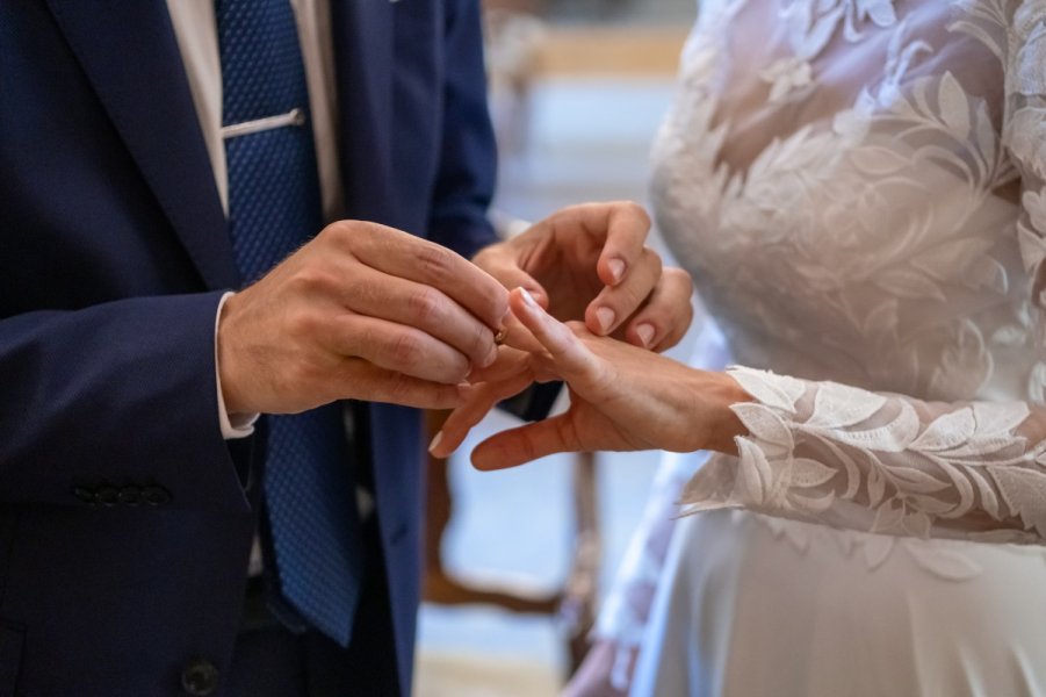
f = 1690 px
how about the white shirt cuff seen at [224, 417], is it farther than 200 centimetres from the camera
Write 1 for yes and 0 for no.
0
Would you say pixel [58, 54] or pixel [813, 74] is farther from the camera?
pixel [813, 74]
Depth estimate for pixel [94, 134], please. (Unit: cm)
91.1 centimetres
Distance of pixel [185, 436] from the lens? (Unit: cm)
87.4 centimetres
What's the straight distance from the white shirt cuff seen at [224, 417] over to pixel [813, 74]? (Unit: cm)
42.4 centimetres
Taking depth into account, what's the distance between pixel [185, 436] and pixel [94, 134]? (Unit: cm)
17.4 centimetres
